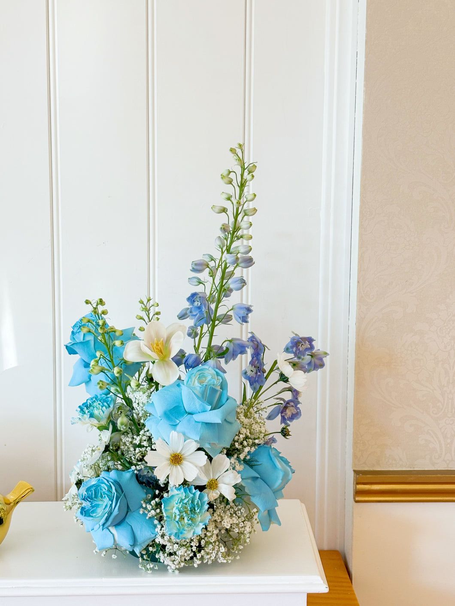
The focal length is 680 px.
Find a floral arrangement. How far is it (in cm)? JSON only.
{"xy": [186, 413], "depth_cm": 70.3}
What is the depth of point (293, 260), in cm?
96.5
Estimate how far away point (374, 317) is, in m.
0.91
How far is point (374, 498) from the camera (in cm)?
92.0
